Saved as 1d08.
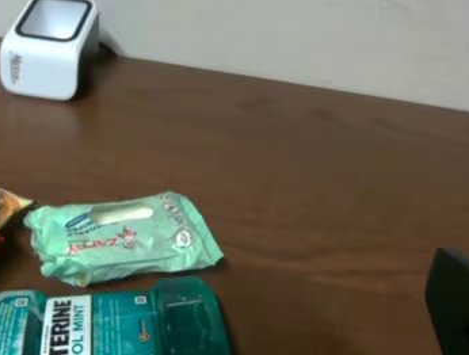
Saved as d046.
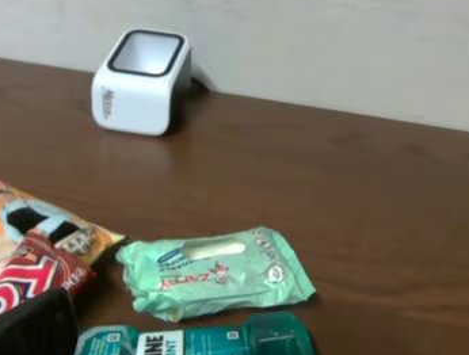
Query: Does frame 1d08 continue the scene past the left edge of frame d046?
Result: No.
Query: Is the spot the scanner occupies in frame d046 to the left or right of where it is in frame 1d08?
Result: Right.
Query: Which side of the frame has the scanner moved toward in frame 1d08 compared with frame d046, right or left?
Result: Left.
